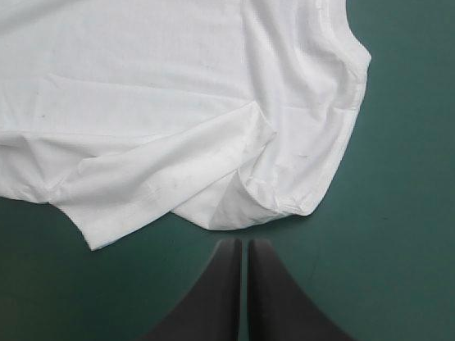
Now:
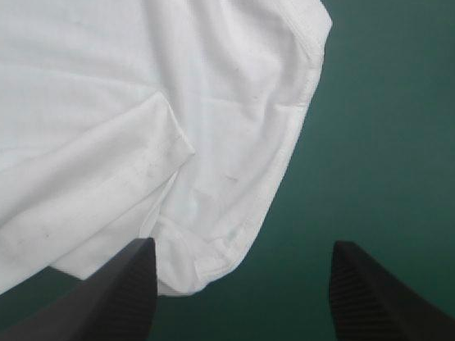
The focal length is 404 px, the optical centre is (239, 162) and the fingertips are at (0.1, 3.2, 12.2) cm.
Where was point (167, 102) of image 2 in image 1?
[259, 107]
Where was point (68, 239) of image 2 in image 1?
[189, 188]
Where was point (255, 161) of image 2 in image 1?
[320, 146]
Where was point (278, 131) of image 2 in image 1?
[336, 125]
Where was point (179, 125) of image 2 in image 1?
[266, 119]
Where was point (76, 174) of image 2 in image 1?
[197, 147]
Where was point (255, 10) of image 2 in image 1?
[317, 52]
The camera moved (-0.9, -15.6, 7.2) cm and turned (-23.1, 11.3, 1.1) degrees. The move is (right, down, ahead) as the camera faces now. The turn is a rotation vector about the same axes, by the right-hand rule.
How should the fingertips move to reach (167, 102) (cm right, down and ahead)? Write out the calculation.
In image 1: (259, 107)
Lens distortion: small
Corrected for the turn = (259, 107) rotated by (23.1, -11.3, -1.1) degrees = (172, -81)
Shift in y = -81 - 102 = -183 px
Pixels from centre = -81 - 162 = -243 px
Depth = (focal length * move down - pixels from centre * move ahead) / shift = (404 * (-15.6) - (-243) * 7.2) / (-183) = (-6302.4 - (-1749.6)) / (-183) = -4552.8 / (-183) = 24.9 cm
Right of the camera = (x - centre x) * depth / focal length = (167 - 239) * 24.9 / 404 = -4.4 cm
Down from the camera = (y - centre y) * depth / focal length = (102 - 162) * 24.9 / 404 = -3.7 cm
From the fingertips = (right, down, depth) - fingertips = (-4.4, -3.7, 24.9) - (0.1, 3.2, 12.2) = (-4.5, -6.9, 12.7) cm
Between the fingers? no
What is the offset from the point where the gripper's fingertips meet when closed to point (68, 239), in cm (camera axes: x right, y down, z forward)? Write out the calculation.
In image 1: (189, 188)
Lens distortion: small
Corrected for the turn = (189, 188) rotated by (23.1, -11.3, -1.1) degrees = (97, 18)
Shift in y = 18 - 239 = -221 px
Pixels from centre = 18 - 162 = -144 px
Depth = (focal length * move down - pixels from centre * move ahead) / shift = (404 * (-15.6) - (-144) * 7.2) / (-221) = (-6302.4 - (-1036.8)) / (-221) = -5265.6 / (-221) = 23.8 cm
Right of the camera = (x - centre x) * depth / focal length = (68 - 239) * 23.8 / 404 = -10.1 cm
Down from the camera = (y - centre y) * depth / focal length = (239 - 162) * 23.8 / 404 = 4.5 cm
From the fingertips = (right, down, depth) - fingertips = (-10.1, 4.5, 23.8) - (0.1, 3.2, 12.2) = (-10.2, 1.3, 11.6) cm
Between the fingers? no
